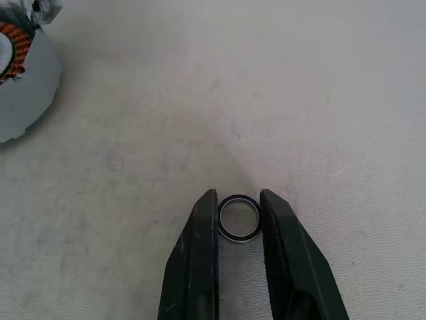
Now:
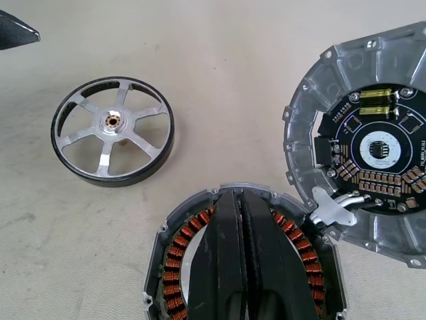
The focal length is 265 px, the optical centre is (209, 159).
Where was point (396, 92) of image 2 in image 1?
out of view
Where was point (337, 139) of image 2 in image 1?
out of view
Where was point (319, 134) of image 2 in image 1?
out of view
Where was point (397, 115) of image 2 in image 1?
out of view
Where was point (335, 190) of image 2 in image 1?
out of view
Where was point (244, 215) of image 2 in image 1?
on the gripper
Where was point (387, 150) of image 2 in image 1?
out of view
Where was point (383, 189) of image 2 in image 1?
out of view
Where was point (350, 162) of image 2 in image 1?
out of view
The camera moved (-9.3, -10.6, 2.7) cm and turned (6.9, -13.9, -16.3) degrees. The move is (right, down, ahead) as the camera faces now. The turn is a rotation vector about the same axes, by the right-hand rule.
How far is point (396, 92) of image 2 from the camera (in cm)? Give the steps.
In image 1: out of view, so can't triangulate
Estimated depth ≈ 9.8 cm
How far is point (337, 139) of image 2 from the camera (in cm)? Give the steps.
In image 1: out of view, so can't triangulate
Estimated depth ≈ 12.1 cm
